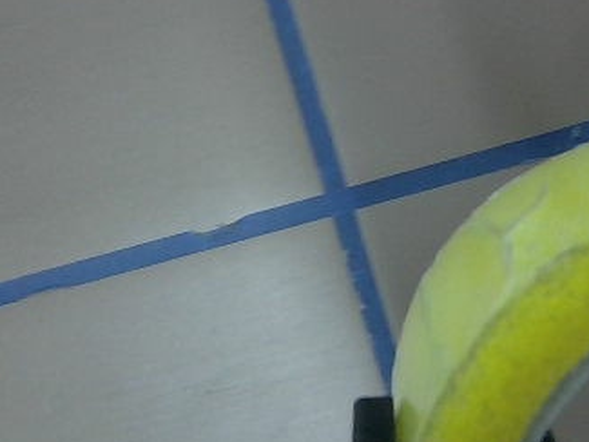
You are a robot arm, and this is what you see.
Query: Tell me the distance from the viewpoint to the point at (49,274). I need it in cm.
Result: 37.6
Query: which one is more distant the point at (457,317) or the point at (180,158)
Result: point at (180,158)
Query: Compute the depth of the point at (207,250) in camera coordinates. I need it in cm.
Result: 36.4
